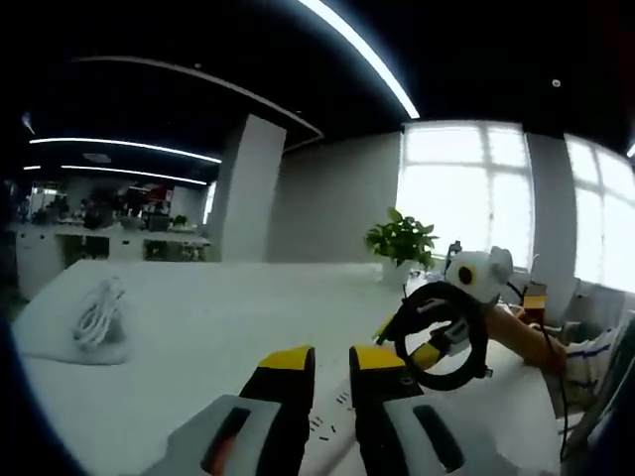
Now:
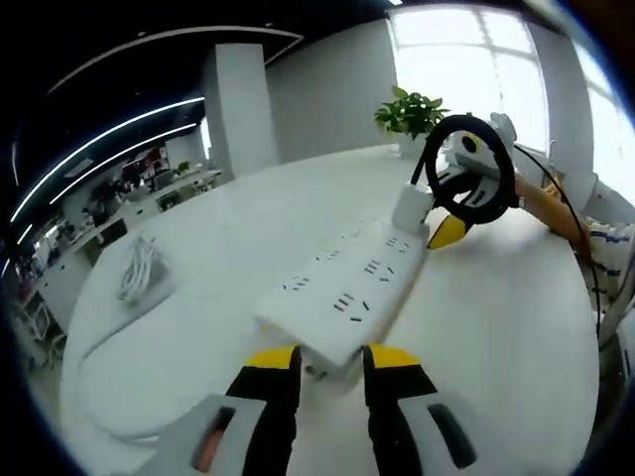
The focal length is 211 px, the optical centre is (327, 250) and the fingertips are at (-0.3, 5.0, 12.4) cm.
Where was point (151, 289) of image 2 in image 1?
[105, 347]
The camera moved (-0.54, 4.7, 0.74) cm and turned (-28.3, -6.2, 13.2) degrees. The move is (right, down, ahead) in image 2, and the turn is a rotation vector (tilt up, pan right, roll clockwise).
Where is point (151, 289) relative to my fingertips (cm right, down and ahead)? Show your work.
In image 1: (105, 347)
Lens distortion: too large to triangulate
Estimated depth ≈ 21.2 cm
Right of the camera ≈ -24.5 cm
Down from the camera ≈ 5.4 cm
From the fingertips = (right, down, depth) - fingertips = (-24.5, 5.4, 21.2) - (-0.3, 5.0, 12.4) = (-24.2, 0.4, 8.8) cm
Between the fingers? no
